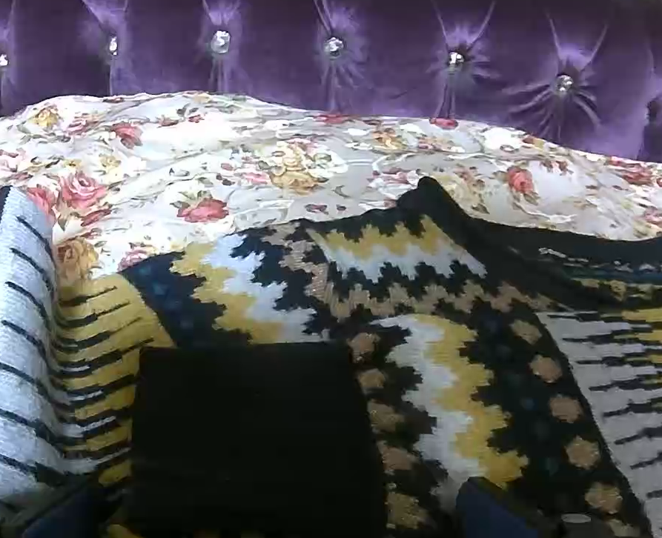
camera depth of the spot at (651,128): 41.3 centimeters
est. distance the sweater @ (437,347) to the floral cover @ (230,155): 16.3 centimeters
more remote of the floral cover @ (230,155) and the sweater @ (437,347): the floral cover
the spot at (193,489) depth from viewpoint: 11.8 centimeters
